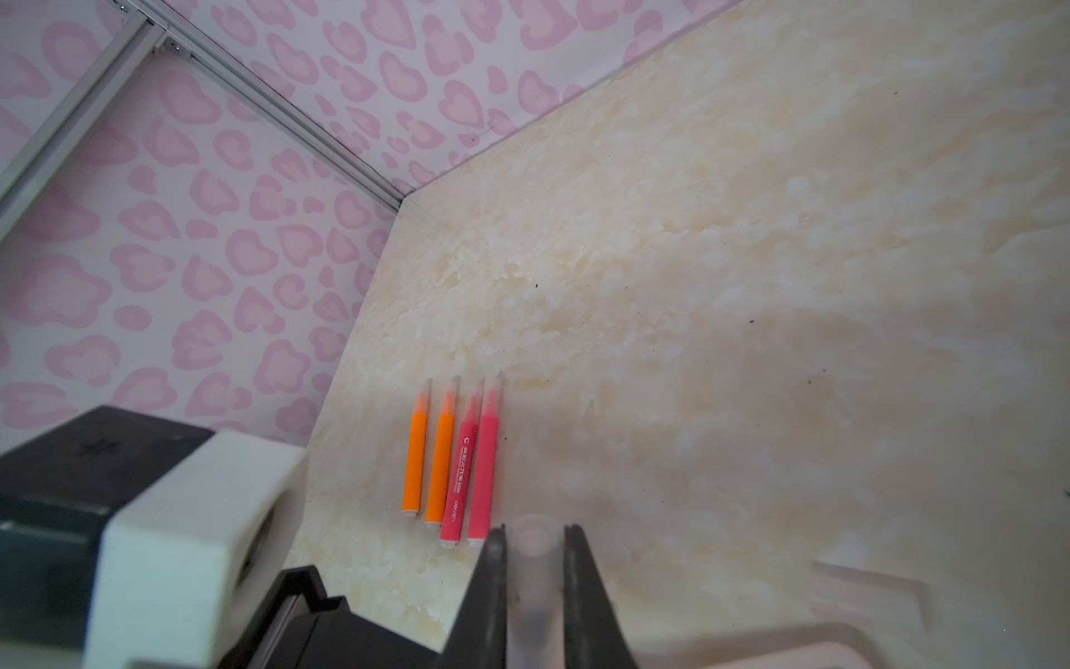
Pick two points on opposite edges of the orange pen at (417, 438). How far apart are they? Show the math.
Real span ≈ 12.8 cm
Edges: (410, 516), (422, 388)
Span in the image = √((422 - 410)² + (516 - 388)²) = 129 px
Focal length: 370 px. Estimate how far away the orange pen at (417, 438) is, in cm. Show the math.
Depth = focal length · real span / span in the image = 370 · 12.8 / 129 = 36.7 cm
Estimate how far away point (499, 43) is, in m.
0.47
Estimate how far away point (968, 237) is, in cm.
18.4
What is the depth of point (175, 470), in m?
0.07
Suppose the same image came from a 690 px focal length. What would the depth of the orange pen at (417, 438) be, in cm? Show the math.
Depth = focal length · real span / span in the image = 690 · 12.8 / 129 = 68.5 cm
